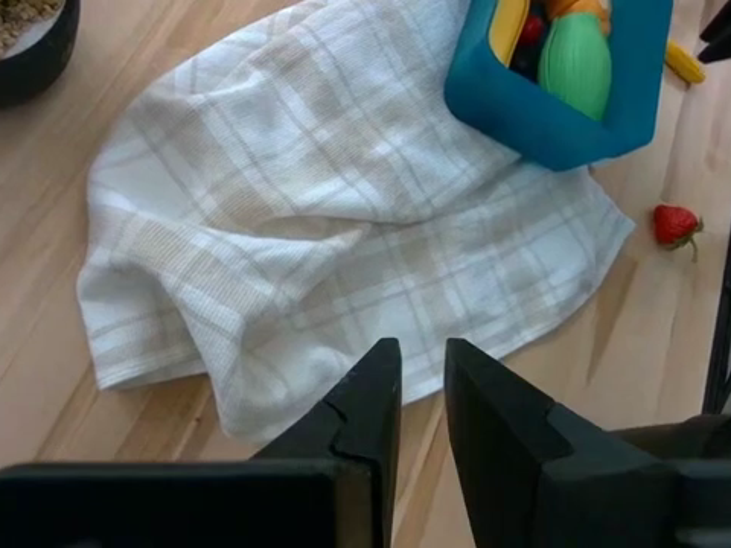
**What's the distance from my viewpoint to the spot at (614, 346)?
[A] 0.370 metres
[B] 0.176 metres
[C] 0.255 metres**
A

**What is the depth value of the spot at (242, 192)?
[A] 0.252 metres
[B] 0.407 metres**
A

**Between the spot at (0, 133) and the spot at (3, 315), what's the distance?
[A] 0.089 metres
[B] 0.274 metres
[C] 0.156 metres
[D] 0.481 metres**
A

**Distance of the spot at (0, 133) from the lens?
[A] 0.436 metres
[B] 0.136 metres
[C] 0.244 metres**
C

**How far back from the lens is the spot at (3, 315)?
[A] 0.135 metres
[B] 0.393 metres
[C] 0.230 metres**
C

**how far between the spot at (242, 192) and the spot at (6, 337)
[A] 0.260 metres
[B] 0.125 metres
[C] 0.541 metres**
B

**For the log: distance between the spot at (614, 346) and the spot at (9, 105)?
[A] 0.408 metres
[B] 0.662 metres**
A

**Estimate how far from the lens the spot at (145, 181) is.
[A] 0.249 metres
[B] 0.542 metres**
A

